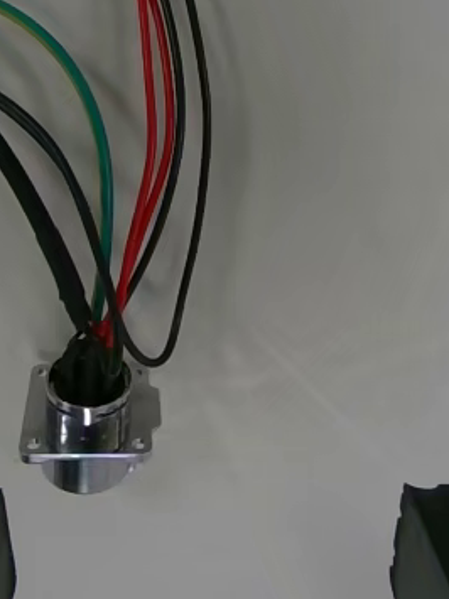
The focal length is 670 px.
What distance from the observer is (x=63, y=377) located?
0.161m

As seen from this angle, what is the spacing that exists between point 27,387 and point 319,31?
0.120 meters

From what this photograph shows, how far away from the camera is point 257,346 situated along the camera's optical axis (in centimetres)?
18.0

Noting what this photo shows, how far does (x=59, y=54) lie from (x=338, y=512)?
0.470 feet

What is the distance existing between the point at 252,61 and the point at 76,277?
0.071 metres

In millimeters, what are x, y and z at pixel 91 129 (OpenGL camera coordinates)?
(-34, 44, -165)

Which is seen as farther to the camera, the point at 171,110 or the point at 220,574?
the point at 220,574

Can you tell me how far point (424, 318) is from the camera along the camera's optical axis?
17.8 cm

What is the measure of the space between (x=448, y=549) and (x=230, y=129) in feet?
0.353

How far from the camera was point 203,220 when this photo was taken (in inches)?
6.82

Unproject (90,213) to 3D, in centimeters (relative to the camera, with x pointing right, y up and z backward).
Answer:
(-3.4, 2.2, -16.5)

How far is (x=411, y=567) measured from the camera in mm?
117

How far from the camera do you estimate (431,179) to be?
0.559ft

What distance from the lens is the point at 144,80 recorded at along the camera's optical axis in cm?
16.5

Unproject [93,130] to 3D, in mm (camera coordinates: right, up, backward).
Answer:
(-33, 43, -165)

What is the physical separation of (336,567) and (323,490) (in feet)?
0.075

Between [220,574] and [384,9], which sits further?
[220,574]

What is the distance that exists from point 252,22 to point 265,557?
14.5 cm

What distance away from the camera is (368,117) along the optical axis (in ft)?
0.548

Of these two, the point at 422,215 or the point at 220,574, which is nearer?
the point at 422,215

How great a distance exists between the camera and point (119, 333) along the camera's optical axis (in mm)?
163
